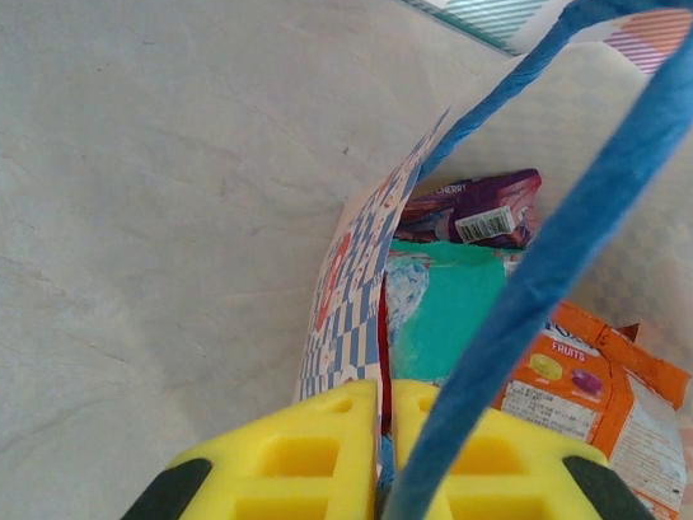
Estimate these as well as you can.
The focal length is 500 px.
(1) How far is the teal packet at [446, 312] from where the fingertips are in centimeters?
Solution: It's 16.9 centimeters.
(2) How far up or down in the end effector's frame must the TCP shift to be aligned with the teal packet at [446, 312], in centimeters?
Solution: Go 8.4 centimeters down.
